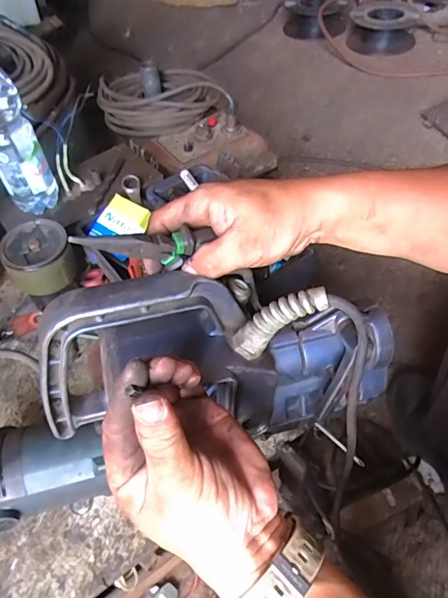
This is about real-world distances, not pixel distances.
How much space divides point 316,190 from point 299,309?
0.298 ft

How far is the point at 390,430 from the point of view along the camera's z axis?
80.8 cm

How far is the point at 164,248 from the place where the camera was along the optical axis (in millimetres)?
327

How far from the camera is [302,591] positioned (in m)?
0.246

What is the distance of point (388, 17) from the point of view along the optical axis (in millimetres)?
1582

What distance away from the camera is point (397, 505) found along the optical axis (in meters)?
0.684

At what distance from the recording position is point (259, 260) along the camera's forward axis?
331 mm

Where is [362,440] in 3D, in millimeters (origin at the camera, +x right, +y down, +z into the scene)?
(243, 247, 779)

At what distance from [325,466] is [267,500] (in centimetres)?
52.4

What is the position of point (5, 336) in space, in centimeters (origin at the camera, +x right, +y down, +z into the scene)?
(-30.0, 5.1, 60.7)

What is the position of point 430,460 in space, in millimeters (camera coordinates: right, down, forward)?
(347, 271, 749)

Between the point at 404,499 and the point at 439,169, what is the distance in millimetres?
543

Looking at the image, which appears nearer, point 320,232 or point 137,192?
point 320,232

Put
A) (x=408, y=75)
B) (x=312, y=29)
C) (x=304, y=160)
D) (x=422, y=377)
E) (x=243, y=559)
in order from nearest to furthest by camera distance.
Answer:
1. (x=243, y=559)
2. (x=422, y=377)
3. (x=304, y=160)
4. (x=408, y=75)
5. (x=312, y=29)

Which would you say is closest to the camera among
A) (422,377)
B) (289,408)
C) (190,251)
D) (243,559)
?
(243,559)

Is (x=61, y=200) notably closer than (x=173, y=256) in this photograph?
No

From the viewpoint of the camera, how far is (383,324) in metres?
0.421

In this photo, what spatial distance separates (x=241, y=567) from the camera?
0.251m

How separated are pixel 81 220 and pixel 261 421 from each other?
402 mm

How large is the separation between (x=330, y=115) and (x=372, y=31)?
49.6 cm

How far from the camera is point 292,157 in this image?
4.358ft

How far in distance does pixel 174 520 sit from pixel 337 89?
1528 mm

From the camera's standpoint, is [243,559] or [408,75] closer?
[243,559]
